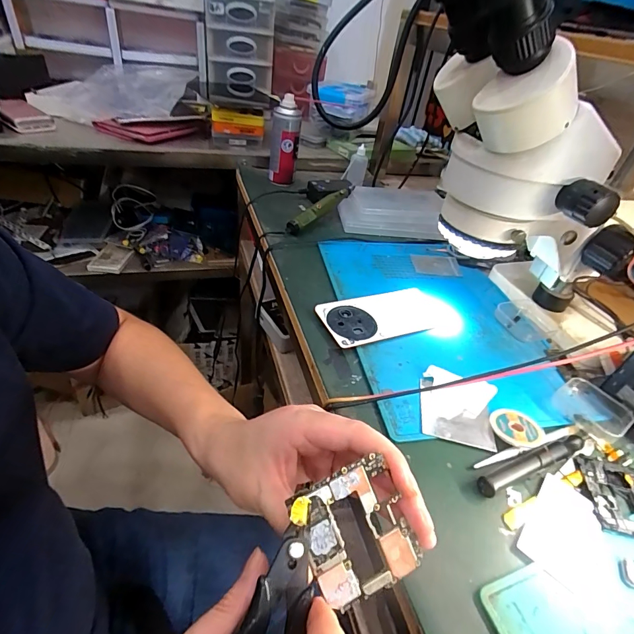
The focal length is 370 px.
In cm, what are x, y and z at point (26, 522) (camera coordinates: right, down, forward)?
(-20.4, 14.4, 26.3)

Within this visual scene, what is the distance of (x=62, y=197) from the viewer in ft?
3.125

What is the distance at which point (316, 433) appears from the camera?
0.220 m

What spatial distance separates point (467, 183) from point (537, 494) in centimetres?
27.6

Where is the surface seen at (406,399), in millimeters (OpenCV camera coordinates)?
(88, 81, 369)

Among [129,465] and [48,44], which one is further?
[129,465]

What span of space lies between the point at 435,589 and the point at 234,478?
15.2 centimetres

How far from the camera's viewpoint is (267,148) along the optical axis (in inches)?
32.51

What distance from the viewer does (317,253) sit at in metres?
0.557

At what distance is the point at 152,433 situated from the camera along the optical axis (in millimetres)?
1134

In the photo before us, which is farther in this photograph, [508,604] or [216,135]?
[216,135]

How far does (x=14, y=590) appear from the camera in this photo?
248 mm

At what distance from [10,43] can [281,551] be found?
3.888 ft

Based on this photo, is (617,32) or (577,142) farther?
(617,32)

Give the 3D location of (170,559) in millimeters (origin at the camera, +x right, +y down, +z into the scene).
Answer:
(-165, 272, 420)

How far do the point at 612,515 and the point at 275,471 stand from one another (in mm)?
279

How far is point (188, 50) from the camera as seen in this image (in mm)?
970

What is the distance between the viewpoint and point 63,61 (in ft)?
2.900

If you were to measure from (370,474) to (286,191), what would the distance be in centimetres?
61.7

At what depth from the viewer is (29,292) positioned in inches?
11.46

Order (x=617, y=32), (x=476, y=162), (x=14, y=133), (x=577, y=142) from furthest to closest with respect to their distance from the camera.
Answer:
(x=14, y=133) > (x=617, y=32) > (x=476, y=162) > (x=577, y=142)

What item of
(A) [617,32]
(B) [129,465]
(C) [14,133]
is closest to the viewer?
(A) [617,32]

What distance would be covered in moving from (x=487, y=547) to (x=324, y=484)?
167 mm
